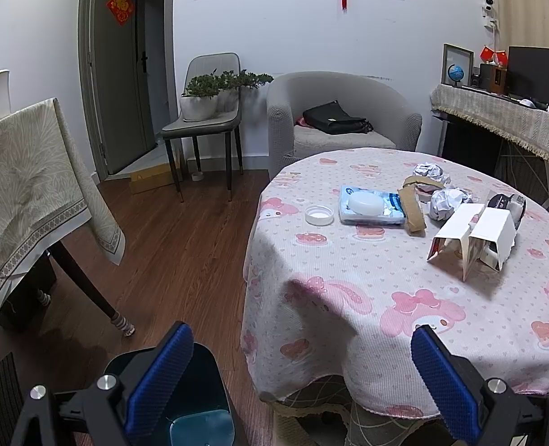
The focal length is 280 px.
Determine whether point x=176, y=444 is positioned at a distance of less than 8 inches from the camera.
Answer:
no
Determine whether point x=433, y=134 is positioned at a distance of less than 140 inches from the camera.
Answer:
yes
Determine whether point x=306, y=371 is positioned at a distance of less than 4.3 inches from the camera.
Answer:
no
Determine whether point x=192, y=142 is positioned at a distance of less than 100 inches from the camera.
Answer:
yes
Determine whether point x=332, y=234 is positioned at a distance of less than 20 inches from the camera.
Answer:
yes
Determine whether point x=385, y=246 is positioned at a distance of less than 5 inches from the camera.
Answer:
no
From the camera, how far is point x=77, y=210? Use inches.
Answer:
approximately 18.9 inches
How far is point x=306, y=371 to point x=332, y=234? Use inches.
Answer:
approximately 6.0 inches
